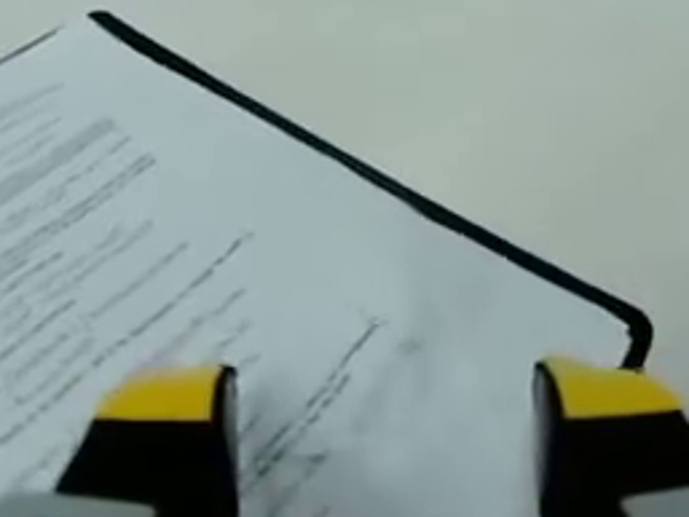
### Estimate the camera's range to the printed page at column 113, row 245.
18.0 centimeters

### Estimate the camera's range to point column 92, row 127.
21.5 centimeters

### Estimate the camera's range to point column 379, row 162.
21.8 centimeters

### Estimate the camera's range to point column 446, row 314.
16.7 centimeters

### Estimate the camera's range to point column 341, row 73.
25.4 centimeters

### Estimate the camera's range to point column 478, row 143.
22.6 centimeters

